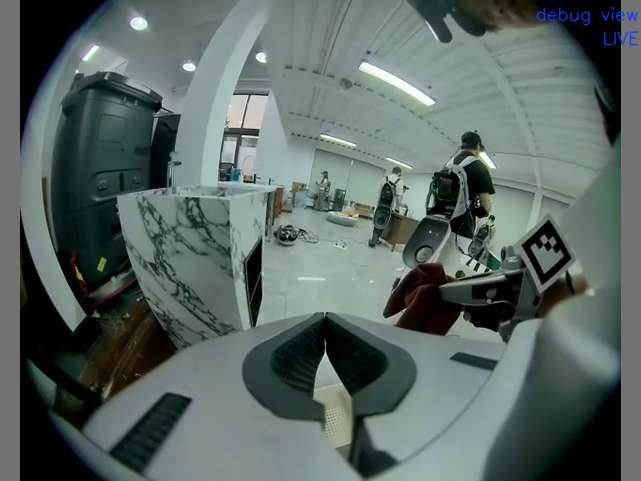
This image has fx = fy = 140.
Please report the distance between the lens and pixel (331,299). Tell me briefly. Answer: Roughly 1.19 meters.
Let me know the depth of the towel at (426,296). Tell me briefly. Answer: Maybe 0.17 meters.
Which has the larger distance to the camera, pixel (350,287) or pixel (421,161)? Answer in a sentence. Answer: Pixel (421,161), it's more distant.
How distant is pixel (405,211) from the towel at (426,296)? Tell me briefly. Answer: Just about 3.16 meters.
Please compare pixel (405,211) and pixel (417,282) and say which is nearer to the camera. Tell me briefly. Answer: Should be pixel (417,282).
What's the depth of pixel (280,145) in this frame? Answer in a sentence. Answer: That's 4.86 meters.
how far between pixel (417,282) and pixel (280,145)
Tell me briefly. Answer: Around 6.34 meters.
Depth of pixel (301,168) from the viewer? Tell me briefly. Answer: Close to 5.35 meters.
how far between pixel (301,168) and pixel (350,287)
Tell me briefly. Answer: 5.37 meters
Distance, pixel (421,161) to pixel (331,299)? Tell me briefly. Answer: approx 5.75 meters
